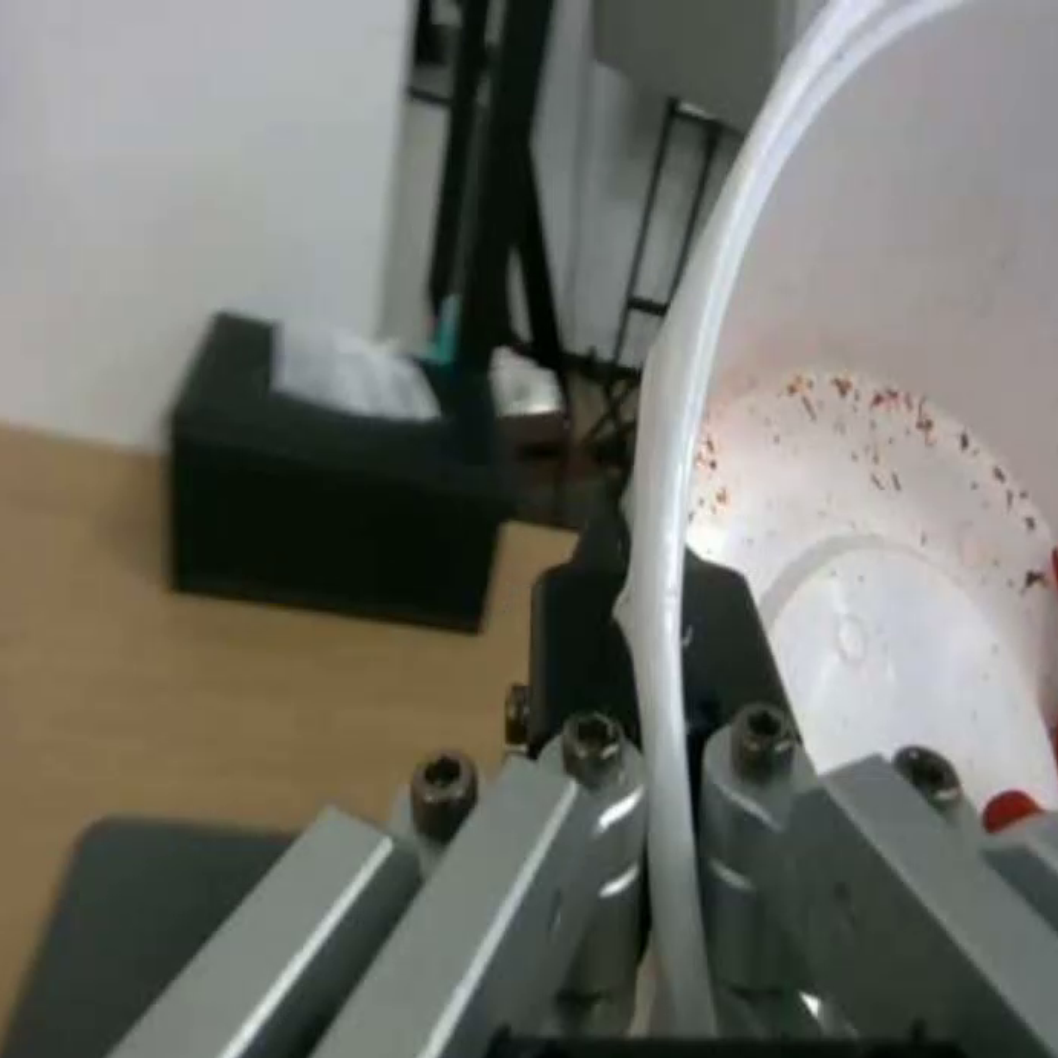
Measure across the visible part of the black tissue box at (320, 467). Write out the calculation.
True span: about 19.9 cm
Opposite edges: (172, 447), (511, 495)
Apparent span = sqrt((511 - 172)^2 + (495 - 447)^2) = 342 px
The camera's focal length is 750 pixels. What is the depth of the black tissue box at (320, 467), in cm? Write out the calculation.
Distance = focal length * true span / apparent span = 750 * 19.9 / 342 = 43.6 cm
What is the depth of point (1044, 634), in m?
0.220
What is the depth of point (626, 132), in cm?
259.6
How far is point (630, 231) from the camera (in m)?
2.747
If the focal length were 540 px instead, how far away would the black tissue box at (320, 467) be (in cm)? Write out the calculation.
Distance = focal length * true span / apparent span = 540 * 19.9 / 342 = 31.4 cm
